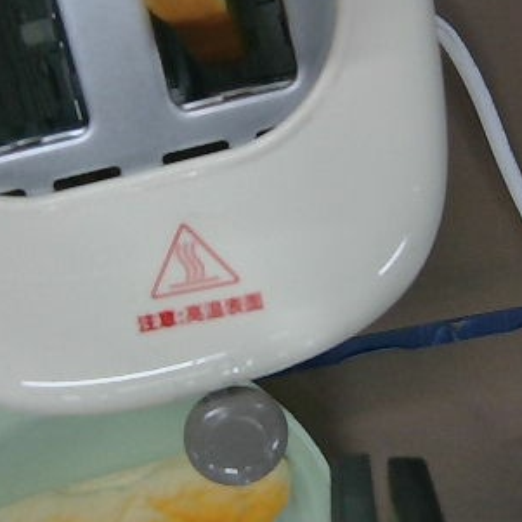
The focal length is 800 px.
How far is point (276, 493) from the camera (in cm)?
30.9
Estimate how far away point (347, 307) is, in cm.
16.7
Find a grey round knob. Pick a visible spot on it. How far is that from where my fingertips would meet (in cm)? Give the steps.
Where the fingertips would meet: at (379, 513), depth ≈ 16.0 cm
Grey round knob: at (234, 434), depth ≈ 19.1 cm
Forward = object depth − fingertip depth = 19.1 − 16.0 = 3.1 cm
Right of the fingertips ≈ -3.2 cm
Down from the fingertips ≈ -0.7 cm
Total distance = √(forward² + right² + down²) = √(3.1² + (-3.2)² + (-0.7)²) = 4.5 cm
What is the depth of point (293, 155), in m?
0.159
